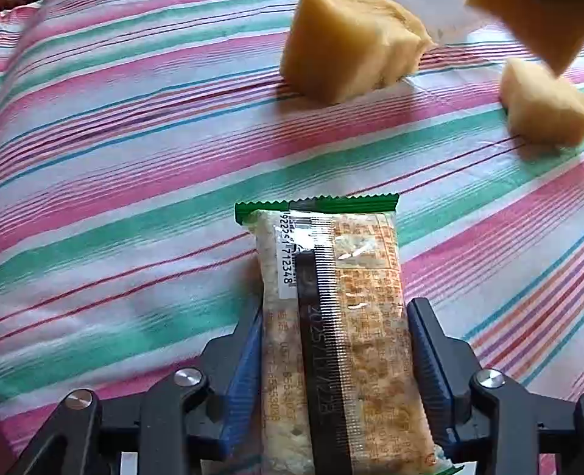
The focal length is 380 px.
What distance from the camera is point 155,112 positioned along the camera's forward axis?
180 millimetres

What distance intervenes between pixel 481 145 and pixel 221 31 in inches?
7.32

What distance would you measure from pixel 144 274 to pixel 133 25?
19.8 cm

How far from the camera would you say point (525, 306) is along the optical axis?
0.140 m

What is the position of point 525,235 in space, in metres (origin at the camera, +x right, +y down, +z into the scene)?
(0.115, 0.001, 0.160)

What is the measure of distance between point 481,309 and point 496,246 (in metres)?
0.035

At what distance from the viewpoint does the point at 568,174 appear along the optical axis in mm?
189

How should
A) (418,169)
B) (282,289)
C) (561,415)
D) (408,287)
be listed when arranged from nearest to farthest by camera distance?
1. (561,415)
2. (282,289)
3. (408,287)
4. (418,169)

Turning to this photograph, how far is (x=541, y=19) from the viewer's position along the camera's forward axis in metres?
0.124

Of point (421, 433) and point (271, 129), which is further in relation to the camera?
point (271, 129)

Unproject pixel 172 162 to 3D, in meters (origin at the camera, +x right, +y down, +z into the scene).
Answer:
(-0.056, -0.033, 0.164)

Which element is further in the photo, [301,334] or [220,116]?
[220,116]

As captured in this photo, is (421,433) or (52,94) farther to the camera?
(52,94)

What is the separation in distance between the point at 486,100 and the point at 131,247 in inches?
9.13

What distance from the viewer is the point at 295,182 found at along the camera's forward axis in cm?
16.4

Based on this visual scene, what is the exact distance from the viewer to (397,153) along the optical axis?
18.1cm

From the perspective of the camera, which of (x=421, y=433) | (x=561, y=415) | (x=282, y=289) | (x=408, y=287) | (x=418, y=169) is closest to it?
(x=561, y=415)

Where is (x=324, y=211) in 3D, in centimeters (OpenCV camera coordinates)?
(1.1, -0.9, 12.9)

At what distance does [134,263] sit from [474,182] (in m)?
0.164

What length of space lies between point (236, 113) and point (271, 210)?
0.263ft

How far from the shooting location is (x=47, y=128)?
16.8cm

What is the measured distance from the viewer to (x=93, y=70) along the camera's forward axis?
19.5cm

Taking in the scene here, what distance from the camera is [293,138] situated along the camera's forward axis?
7.03 inches
